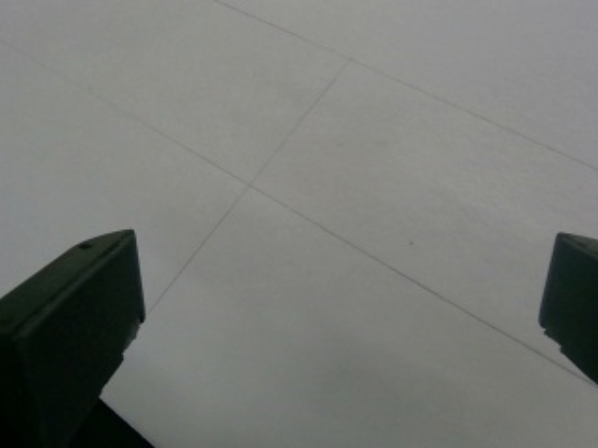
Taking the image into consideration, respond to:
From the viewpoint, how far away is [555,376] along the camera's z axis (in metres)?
0.154

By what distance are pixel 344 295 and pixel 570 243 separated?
99 mm

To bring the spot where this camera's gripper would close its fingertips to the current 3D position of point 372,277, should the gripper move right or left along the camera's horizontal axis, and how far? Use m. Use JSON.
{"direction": "right", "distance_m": 0.022}

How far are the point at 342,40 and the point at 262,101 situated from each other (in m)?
0.060

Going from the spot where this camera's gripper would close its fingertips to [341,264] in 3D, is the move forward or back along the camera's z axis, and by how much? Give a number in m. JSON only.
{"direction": "forward", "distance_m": 0.065}

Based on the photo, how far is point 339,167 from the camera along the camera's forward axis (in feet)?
0.644

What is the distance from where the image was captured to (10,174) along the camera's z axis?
0.676 feet

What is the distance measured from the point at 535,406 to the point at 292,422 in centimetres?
9.2

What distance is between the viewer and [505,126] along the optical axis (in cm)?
19.9

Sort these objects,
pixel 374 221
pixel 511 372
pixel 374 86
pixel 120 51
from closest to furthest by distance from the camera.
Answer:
pixel 511 372, pixel 374 221, pixel 374 86, pixel 120 51

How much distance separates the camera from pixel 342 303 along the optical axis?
17.1 centimetres

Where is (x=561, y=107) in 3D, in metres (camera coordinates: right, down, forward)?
(0.132, -0.059, 0.201)

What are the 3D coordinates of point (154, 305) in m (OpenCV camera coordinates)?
(-0.062, 0.035, 0.176)

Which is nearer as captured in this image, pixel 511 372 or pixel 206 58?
pixel 511 372

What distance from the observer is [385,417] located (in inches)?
6.02

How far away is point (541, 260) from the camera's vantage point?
0.172 meters

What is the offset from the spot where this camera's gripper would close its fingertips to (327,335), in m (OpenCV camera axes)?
(0.002, 0.039, 0.054)

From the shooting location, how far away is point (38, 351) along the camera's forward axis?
0.186 feet

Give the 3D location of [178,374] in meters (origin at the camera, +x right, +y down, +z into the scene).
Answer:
(-0.049, 0.061, 0.164)

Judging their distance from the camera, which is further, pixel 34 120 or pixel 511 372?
pixel 34 120

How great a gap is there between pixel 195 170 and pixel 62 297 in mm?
144

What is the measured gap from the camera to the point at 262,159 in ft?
0.658

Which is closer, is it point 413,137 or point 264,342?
point 264,342

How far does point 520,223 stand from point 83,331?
0.576 ft

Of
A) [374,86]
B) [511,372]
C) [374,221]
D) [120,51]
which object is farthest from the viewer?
[120,51]

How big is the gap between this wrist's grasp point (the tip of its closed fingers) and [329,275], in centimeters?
6.6

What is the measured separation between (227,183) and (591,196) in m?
0.168
